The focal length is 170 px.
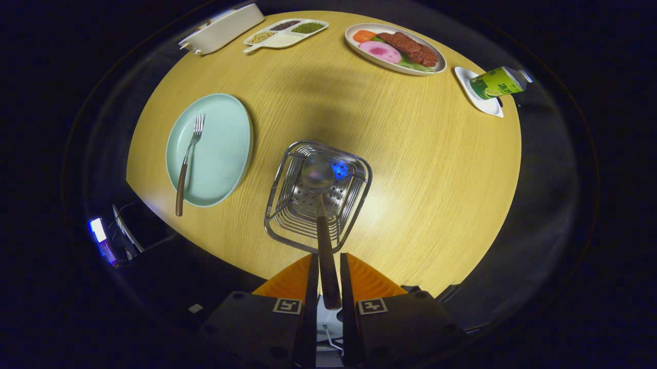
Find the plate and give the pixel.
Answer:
(220, 154)

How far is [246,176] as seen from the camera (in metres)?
0.23

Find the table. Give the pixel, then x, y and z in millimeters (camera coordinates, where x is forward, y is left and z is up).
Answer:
(411,169), at (223, -113, 35)

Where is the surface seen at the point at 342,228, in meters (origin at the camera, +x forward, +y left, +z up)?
(0.238, -0.013, -0.063)

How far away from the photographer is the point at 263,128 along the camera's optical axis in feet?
0.73

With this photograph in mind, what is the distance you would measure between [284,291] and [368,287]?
0.05 m

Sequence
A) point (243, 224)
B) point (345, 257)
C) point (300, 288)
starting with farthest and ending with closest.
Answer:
1. point (243, 224)
2. point (345, 257)
3. point (300, 288)

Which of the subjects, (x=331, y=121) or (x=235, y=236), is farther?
(x=235, y=236)

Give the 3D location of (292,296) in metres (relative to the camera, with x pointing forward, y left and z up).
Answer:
(0.075, 0.023, -0.069)

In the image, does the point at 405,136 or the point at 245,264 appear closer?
the point at 405,136

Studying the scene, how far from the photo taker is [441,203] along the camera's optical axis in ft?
0.75

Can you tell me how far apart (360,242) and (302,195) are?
0.389 ft

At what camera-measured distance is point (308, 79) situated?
8.10 inches

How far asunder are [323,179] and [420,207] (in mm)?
153

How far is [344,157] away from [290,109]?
11.6 cm

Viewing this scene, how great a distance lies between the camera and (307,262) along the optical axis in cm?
12.2

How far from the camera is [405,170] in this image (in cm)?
22.3

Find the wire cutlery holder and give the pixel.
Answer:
(316, 197)

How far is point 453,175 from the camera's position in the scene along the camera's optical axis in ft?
0.72

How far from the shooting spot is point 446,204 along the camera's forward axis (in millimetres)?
229
